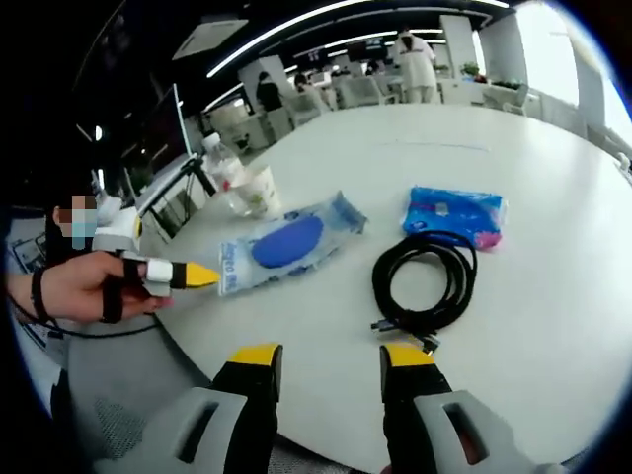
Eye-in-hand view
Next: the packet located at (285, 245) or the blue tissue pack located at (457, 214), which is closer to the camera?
The blue tissue pack.
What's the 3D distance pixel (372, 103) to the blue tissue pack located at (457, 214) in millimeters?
2698 millimetres.
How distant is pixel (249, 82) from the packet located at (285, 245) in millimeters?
4697 millimetres.
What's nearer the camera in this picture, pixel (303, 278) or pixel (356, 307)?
Pixel (356, 307).
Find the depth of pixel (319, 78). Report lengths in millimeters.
2617 millimetres.
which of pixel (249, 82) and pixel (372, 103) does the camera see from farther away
Pixel (249, 82).
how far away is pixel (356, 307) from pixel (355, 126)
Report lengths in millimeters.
658 millimetres.
